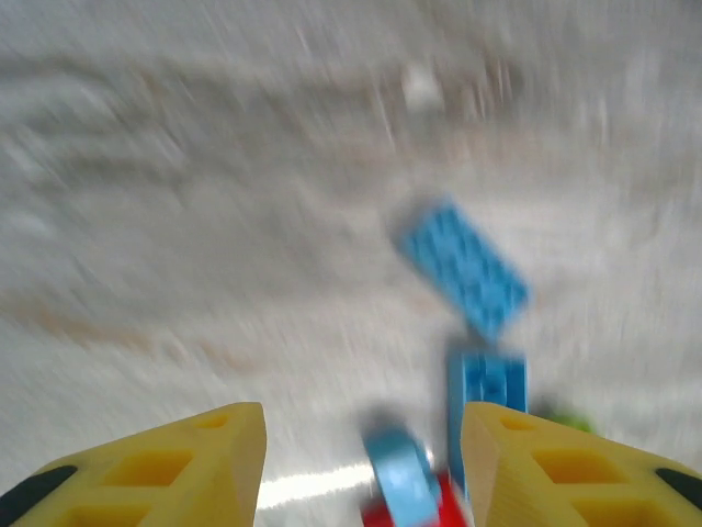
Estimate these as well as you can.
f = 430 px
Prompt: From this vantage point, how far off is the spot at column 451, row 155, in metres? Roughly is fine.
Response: 0.23 m

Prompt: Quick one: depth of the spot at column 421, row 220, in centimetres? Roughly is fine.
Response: 22 cm

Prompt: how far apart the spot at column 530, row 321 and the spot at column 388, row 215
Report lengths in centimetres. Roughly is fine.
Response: 9 cm

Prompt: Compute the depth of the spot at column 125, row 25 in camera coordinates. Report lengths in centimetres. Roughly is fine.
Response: 21 cm

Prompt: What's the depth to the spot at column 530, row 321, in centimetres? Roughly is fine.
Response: 23 cm

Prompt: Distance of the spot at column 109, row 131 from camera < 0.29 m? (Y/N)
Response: Y

